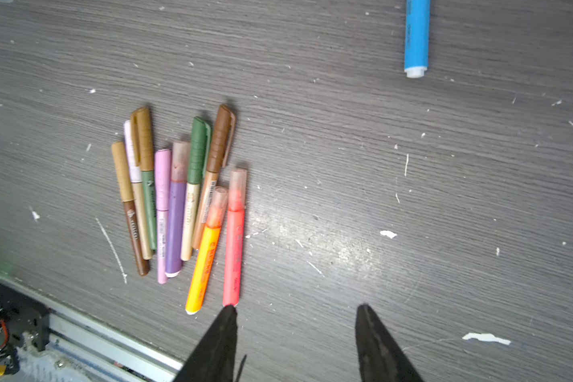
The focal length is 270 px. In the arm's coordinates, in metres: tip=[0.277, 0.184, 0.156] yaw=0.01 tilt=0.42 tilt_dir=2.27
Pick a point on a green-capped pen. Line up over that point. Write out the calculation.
Green-capped pen: pixel (201, 128)
Going straight down, the gripper lands at: (351, 201)
Gap right in the image: about -0.137 m
Gap up in the image: about 0.057 m
Image right, in the arm's axes = (cos(yaw), sin(yaw)) = (cos(0.01), sin(0.01)) = (1.000, 0.010)
Image up, in the arm's axes = (-sin(yaw), cos(yaw)) = (-0.010, 1.000)
Move = gap right * image right + gap up * image up = -0.137 * (1.000, 0.010) + 0.057 * (-0.010, 1.000) = (-0.138, 0.056) m
Goal = tip + move = (0.277, 0.184) + (-0.138, 0.056) = (0.139, 0.240) m
Length of the move = sqrt((-0.138)^2 + 0.056^2) = 0.149 m
Lined up to begin with (within 0.02 m)? 0.149 >= 0.02, so no
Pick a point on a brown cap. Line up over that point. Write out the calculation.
Brown cap: pixel (225, 117)
Going straight down, the gripper lands at: (351, 201)
Gap right in the image: about -0.111 m
Gap up in the image: about 0.067 m
Image right, in the arm's axes = (cos(yaw), sin(yaw)) = (cos(0.01), sin(0.01)) = (1.000, 0.010)
Image up, in the arm's axes = (-sin(yaw), cos(yaw)) = (-0.010, 1.000)
Move = gap right * image right + gap up * image up = -0.111 * (1.000, 0.010) + 0.067 * (-0.010, 1.000) = (-0.112, 0.066) m
Goal = tip + move = (0.277, 0.184) + (-0.112, 0.066) = (0.165, 0.250) m
Length of the move = sqrt((-0.112)^2 + 0.066^2) = 0.130 m
Lined up to begin with (within 0.02 m)? 0.130 >= 0.02, so no
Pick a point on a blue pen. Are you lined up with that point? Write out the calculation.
Blue pen: pixel (412, 65)
Going straight down, the gripper lands at: (351, 201)
Gap right in the image: about 0.042 m
Gap up in the image: about 0.102 m
Image right, in the arm's axes = (cos(yaw), sin(yaw)) = (cos(0.01), sin(0.01)) = (1.000, 0.010)
Image up, in the arm's axes = (-sin(yaw), cos(yaw)) = (-0.010, 1.000)
Move = gap right * image right + gap up * image up = 0.042 * (1.000, 0.010) + 0.102 * (-0.010, 1.000) = (0.041, 0.102) m
Goal = tip + move = (0.277, 0.184) + (0.041, 0.102) = (0.318, 0.286) m
Length of the move = sqrt(0.041^2 + 0.102^2) = 0.110 m
Lined up (within 0.02 m)? 0.110 >= 0.02, so no
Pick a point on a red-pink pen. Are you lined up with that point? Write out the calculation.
Red-pink pen: pixel (236, 207)
Going straight down, the gripper lands at: (351, 201)
Gap right in the image: about -0.104 m
Gap up in the image: about -0.010 m
Image right, in the arm's axes = (cos(yaw), sin(yaw)) = (cos(0.01), sin(0.01)) = (1.000, 0.010)
Image up, in the arm's axes = (-sin(yaw), cos(yaw)) = (-0.010, 1.000)
Move = gap right * image right + gap up * image up = -0.104 * (1.000, 0.010) + (-0.010) * (-0.010, 1.000) = (-0.104, -0.011) m
Goal = tip + move = (0.277, 0.184) + (-0.104, -0.011) = (0.173, 0.173) m
Length of the move = sqrt((-0.104)^2 + (-0.011)^2) = 0.105 m
Lined up (within 0.02 m)? 0.105 >= 0.02, so no
